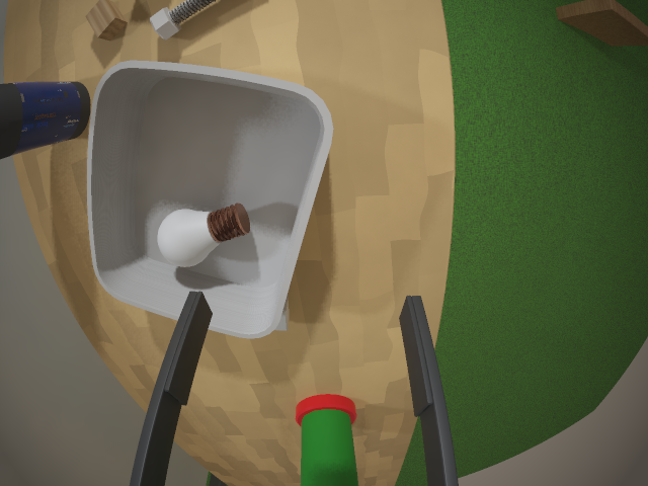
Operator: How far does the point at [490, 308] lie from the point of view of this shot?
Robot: 1169 millimeters.
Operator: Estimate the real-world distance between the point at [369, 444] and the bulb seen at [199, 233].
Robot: 500 millimeters.
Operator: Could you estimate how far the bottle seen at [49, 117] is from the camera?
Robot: 129 millimeters.
